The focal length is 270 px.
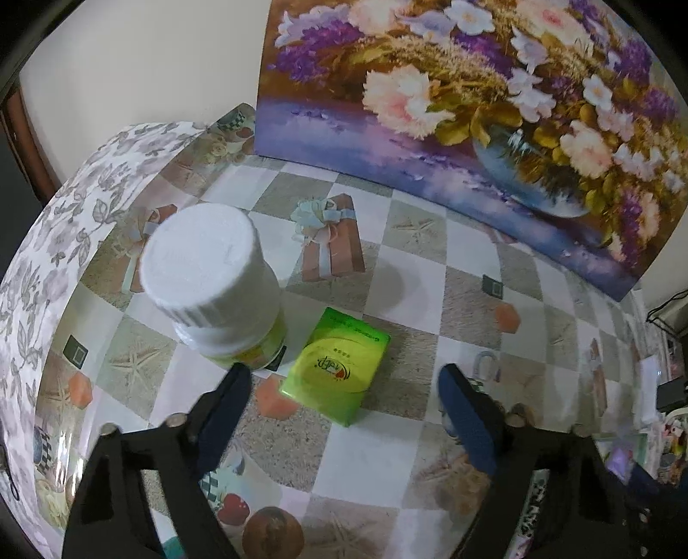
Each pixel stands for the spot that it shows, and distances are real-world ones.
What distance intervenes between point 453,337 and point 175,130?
0.470 metres

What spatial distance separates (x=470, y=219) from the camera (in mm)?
261

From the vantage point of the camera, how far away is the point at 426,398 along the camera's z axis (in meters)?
0.171

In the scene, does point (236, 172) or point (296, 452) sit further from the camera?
point (236, 172)

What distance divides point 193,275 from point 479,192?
0.888 feet

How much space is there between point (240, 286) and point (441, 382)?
91 mm

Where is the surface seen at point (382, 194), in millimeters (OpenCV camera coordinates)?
(41, -105, 257)

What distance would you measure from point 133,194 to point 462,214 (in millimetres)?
389

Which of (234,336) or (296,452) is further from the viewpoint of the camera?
(296,452)

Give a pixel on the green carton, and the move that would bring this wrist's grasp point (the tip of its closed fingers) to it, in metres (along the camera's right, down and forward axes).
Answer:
[340,370], offset (-0.001, 0.009, 0.021)

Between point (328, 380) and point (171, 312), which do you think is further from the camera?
point (328, 380)

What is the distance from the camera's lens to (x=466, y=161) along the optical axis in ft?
0.717

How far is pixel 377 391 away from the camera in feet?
0.559

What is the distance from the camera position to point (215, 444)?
72 mm

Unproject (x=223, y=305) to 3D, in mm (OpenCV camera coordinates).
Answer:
(-41, 4, 85)

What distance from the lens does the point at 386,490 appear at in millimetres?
139

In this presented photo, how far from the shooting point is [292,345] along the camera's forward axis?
0.178m

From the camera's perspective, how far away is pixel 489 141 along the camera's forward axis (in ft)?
0.639
